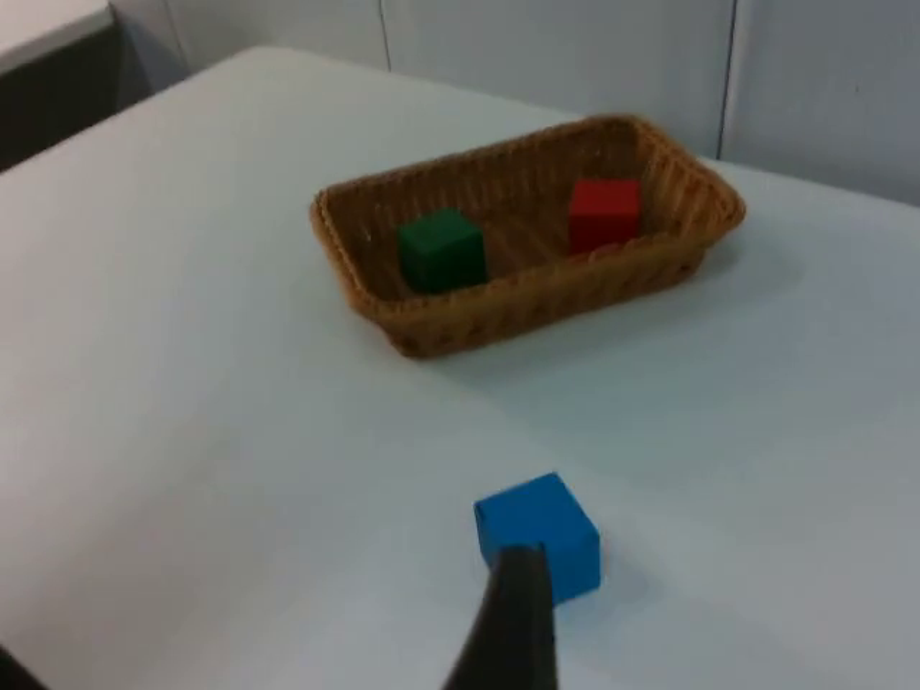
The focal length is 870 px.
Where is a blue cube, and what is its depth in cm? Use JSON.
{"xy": [535, 513], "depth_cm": 44.9}
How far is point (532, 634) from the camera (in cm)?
9.1
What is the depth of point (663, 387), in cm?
58.1
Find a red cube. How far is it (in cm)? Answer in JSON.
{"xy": [605, 204], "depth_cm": 64.5}
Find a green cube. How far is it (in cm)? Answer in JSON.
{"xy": [442, 247], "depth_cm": 61.9}
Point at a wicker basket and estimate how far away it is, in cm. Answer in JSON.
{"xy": [512, 186], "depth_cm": 73.3}
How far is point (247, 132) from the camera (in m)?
0.928
